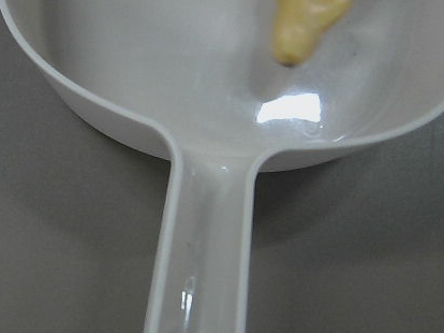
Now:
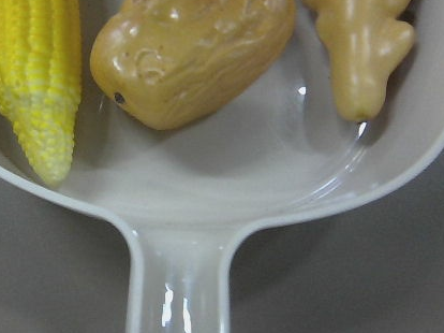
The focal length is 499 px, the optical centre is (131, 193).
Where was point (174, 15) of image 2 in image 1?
moved
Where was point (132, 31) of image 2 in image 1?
moved
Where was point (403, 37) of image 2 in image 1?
moved
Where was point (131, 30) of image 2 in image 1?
moved
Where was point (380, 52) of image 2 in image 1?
moved
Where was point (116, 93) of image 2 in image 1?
moved
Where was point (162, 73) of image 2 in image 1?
moved
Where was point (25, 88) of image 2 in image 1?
moved
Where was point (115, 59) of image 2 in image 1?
moved
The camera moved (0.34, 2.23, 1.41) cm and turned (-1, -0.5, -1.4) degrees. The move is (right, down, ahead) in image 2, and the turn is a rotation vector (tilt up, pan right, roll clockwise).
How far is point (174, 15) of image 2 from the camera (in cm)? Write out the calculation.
In image 1: it moved, so can't triangulate
Depth by eye: about 19.5 cm
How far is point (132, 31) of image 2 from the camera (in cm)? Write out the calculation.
In image 1: it moved, so can't triangulate
Depth by eye: about 19.8 cm
